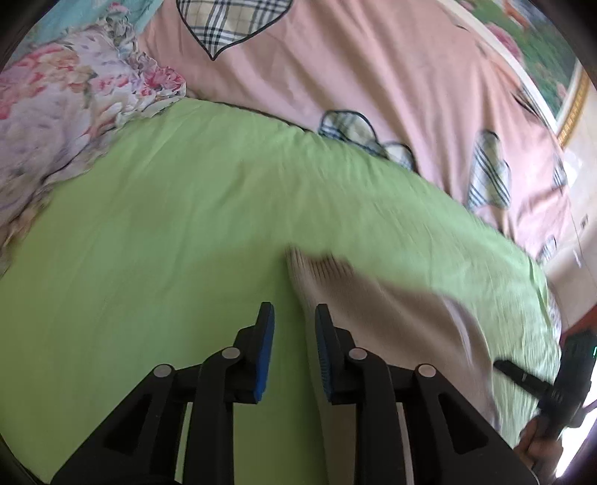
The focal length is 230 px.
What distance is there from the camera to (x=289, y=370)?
6.07 inches

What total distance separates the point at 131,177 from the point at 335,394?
0.858 feet

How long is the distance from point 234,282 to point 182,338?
0.201 feet

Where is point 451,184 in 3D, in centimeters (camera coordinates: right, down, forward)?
(32.5, -13.7, 37.9)

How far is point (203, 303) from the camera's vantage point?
0.162 metres

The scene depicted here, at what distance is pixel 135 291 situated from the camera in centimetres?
14.5

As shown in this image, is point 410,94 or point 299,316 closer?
point 299,316

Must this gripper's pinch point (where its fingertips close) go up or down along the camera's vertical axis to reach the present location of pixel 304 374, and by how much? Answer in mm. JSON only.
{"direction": "down", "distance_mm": 58}

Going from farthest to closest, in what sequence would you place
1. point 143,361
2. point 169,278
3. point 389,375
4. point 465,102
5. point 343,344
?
point 465,102 > point 169,278 > point 143,361 > point 343,344 > point 389,375

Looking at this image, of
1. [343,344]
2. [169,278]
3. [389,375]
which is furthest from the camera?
[169,278]

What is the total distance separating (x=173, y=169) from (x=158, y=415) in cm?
23.5

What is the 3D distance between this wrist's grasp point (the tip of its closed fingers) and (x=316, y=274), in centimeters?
6.8

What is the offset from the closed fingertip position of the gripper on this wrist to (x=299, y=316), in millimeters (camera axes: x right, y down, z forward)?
(5, 18, 51)

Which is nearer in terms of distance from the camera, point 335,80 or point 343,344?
point 343,344

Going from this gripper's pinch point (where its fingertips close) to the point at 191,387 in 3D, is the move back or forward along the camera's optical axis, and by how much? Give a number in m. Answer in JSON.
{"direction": "back", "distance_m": 0.066}

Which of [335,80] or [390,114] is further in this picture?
[390,114]

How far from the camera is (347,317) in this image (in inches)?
6.78

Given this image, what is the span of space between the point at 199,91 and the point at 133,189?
223mm

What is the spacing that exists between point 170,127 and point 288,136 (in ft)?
0.560

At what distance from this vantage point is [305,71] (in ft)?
0.851

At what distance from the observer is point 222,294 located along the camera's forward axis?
0.560 ft

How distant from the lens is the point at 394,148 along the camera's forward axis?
1.125ft

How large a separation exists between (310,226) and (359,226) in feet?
0.220

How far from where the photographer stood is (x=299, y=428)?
129mm

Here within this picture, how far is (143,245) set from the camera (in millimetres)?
167

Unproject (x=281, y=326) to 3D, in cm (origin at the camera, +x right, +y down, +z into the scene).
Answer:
(-0.9, 5.8, 17.3)

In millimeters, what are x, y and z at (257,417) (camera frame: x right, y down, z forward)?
(-25, 114, 127)
